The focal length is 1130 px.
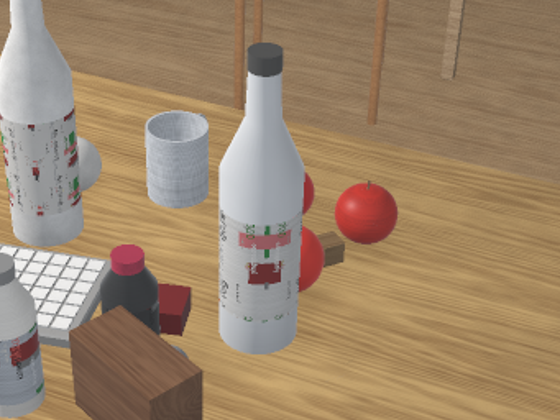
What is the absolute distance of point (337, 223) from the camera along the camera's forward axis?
122.2 centimetres

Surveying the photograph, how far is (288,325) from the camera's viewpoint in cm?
107.7

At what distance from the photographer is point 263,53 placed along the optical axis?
0.94m

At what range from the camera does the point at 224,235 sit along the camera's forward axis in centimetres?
102.4

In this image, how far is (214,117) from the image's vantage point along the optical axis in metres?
1.46

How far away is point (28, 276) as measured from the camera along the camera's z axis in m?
1.14

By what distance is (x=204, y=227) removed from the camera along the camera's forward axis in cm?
125.2

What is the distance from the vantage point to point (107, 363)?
3.072ft

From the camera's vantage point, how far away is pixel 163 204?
1.28m
